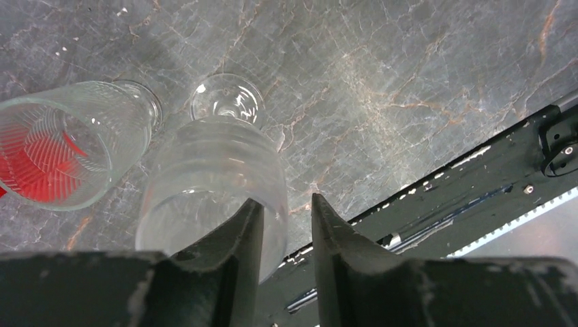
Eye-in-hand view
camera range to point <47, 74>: 0.246 metres
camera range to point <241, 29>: 0.248 metres
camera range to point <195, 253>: 0.077 metres
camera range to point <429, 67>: 0.276 metres
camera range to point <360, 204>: 0.328 metres
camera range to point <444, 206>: 0.337 metres
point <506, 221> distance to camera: 0.353 metres
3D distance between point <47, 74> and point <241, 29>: 0.168 metres
